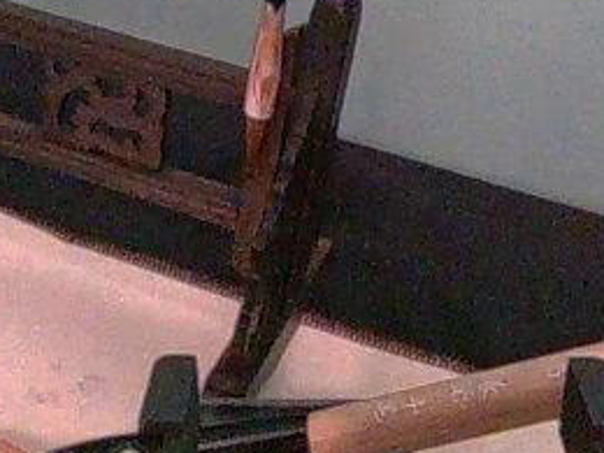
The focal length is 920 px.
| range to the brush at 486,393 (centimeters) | 20.3 |
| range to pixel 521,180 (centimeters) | 47.5 |
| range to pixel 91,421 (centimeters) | 31.2 |
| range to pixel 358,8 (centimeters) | 27.5 |
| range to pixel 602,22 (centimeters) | 42.1 |
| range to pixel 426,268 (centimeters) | 40.4 |
